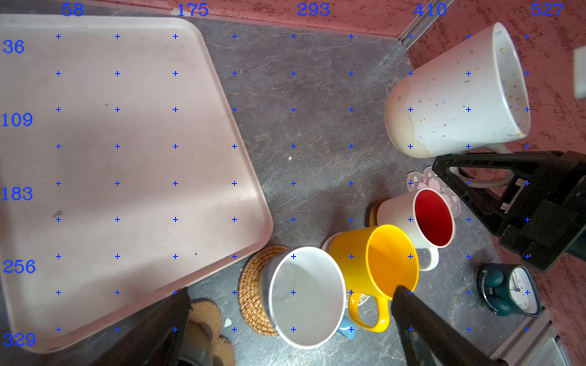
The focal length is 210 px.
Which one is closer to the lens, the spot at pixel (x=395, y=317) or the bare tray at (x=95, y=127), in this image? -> The spot at pixel (x=395, y=317).
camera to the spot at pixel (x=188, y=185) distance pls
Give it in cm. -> 29 cm.
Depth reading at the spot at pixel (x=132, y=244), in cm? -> 25 cm.
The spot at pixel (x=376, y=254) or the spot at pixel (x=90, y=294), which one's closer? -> The spot at pixel (x=90, y=294).
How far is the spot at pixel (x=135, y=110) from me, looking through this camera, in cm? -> 29 cm.
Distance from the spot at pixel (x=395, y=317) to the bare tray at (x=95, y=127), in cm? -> 37 cm.
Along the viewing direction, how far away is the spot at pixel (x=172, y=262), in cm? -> 26 cm.
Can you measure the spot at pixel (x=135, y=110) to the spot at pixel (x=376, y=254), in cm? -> 40 cm.
